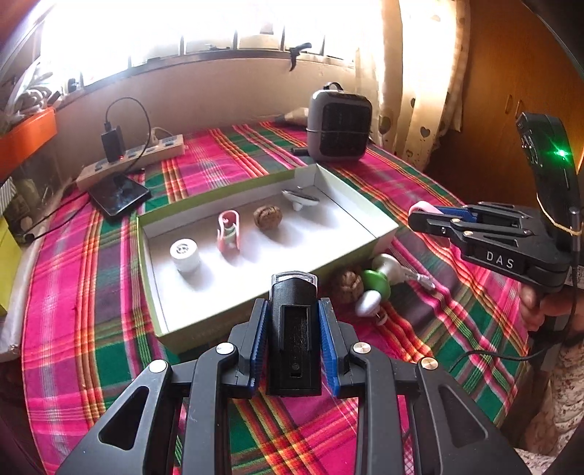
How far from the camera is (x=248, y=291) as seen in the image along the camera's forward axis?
0.629 feet

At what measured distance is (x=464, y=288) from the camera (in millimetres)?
208

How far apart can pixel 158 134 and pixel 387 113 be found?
564mm

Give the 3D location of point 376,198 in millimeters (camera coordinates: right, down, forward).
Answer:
(126, -75, 315)

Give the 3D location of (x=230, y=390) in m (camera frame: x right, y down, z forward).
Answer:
(-0.021, 0.048, 0.063)

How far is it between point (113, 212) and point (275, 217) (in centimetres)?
23.2

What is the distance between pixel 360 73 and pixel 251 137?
370mm

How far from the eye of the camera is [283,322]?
103 mm

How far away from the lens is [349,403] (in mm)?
132

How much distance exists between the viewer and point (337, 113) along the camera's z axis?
0.317 meters

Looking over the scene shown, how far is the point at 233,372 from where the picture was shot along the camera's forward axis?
6.9 cm

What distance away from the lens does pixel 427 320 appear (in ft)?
0.595

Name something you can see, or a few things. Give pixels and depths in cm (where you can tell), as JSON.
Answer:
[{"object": "walnut", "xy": [267, 216], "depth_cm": 23.0}, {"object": "grey fan heater", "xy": [339, 126], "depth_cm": 33.3}, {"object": "power strip", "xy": [135, 157], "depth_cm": 33.4}, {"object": "green-and-white toy", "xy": [376, 285], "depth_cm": 18.0}, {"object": "dark phone", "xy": [119, 197], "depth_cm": 26.3}, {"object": "plaid-covered table", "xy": [91, 292]}]

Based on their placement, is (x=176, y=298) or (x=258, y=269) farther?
(x=258, y=269)

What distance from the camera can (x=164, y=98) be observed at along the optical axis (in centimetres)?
39.7

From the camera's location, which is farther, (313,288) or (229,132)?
(229,132)

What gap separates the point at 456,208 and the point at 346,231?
127 mm

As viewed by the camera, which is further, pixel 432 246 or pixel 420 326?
pixel 432 246
